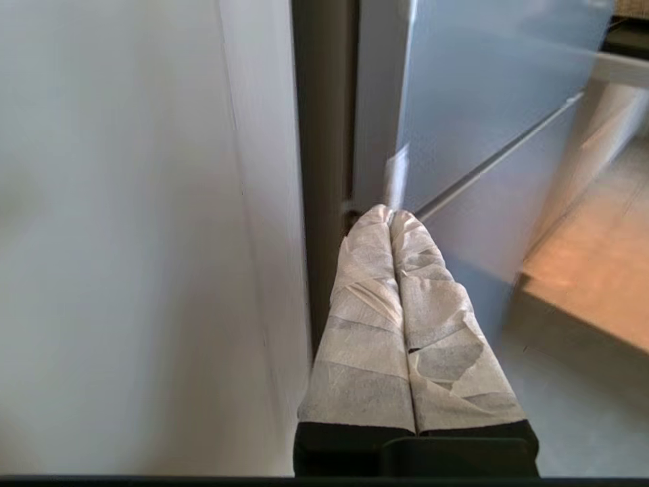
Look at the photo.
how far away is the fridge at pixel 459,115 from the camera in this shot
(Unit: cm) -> The fridge at pixel 459,115 sits 43.8 cm from the camera.
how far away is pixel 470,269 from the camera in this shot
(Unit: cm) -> Pixel 470,269 sits 70.3 cm from the camera.
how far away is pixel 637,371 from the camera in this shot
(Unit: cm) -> Pixel 637,371 sits 120.6 cm from the camera.
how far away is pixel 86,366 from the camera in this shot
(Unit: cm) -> Pixel 86,366 sits 31.5 cm from the camera.
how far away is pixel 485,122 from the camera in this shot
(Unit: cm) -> Pixel 485,122 sits 49.8 cm from the camera.
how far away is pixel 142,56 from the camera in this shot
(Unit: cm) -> Pixel 142,56 sits 25.8 cm from the camera.
